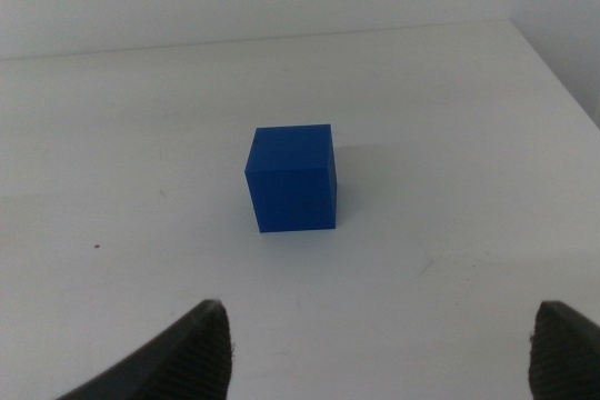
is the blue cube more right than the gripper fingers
Nope
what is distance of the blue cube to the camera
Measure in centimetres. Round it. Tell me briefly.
30cm.
